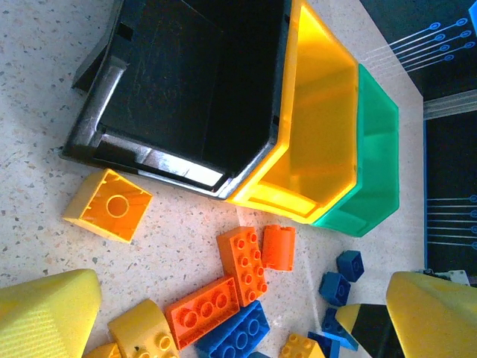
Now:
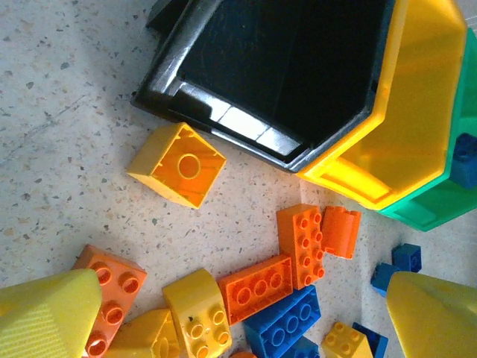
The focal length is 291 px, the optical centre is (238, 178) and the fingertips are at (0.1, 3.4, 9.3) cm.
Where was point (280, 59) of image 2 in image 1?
[203, 101]
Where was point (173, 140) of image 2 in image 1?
[99, 185]
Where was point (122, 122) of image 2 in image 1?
[55, 173]
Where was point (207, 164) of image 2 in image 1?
[135, 202]
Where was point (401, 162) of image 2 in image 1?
[323, 179]
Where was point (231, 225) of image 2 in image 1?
[172, 254]
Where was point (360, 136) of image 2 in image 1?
[272, 161]
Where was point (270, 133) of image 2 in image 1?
[194, 168]
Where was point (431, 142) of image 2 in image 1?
[342, 159]
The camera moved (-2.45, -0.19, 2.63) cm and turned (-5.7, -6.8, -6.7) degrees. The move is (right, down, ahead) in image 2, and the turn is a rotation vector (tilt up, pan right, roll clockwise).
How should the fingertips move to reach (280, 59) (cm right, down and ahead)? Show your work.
In image 1: (203, 101)
Lens distortion: small
Corrected for the turn = (203, 101) rotated by (5.7, 6.8, 6.7) degrees = (248, 68)
Shift in x = 248 - 280 = -32 px
Pixels from centre = 248 - 238 = 10 px
Depth = (focal length × move right - pixels from centre × move ahead) / shift = (291 × (-2.45) - 10 × 2.63) / (-32) = (-712.95 - 26.3) / (-32) = -739.25 / (-32) = 23.1 cm
Right of the camera = (x - centre x) × depth / focal length = (280 - 238) × 23.1 / 291 = 3.3 cm
Down from the camera = (y - centre y) × depth / focal length = (59 - 178) × 23.1 / 291 = -9.4 cm
From the fingertips = (right, down, depth) - fingertips = (3.3, -9.4, 23.1) - (0.1, 3.4, 9.3) = (3.2, -12.8, 13.8) cm
Between the fingers? no
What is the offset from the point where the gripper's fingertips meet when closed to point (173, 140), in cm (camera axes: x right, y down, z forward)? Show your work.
In image 1: (99, 185)
Lens distortion: small
Corrected for the turn = (99, 185) rotated by (5.7, 6.8, 6.7) degrees = (140, 143)
Shift in x = 140 - 173 = -33 px
Pixels from centre = 140 - 238 = -98 px
Depth = (focal length × move right - pixels from centre × move ahead) / shift = (291 × (-2.45) - (-98) × 2.63) / (-33) = (-712.95 - (-257.74)) / (-33) = -455.21 / (-33) = 13.8 cm
Right of the camera = (x - centre x) × depth / focal length = (173 - 238) × 13.8 / 291 = -3.1 cm
Down from the camera = (y - centre y) × depth / focal length = (140 - 178) × 13.8 / 291 = -1.8 cm
From the fingertips = (right, down, depth) - fingertips = (-3.1, -1.8, 13.8) - (0.1, 3.4, 9.3) = (-3.2, -5.2, 4.5) cm
Between the fingers? no
